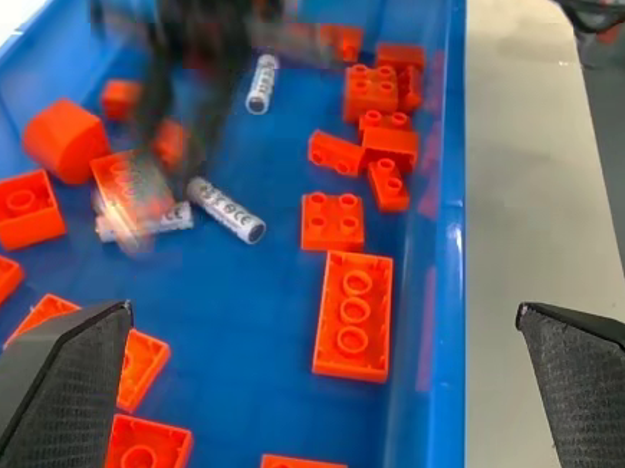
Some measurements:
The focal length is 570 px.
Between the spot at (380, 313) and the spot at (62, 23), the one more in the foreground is the spot at (380, 313).
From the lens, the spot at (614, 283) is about 279 mm away.
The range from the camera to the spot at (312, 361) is 226 mm.
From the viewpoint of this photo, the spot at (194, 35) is 274 mm away.
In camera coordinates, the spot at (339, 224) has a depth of 262 mm.
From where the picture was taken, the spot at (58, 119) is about 271 mm away.
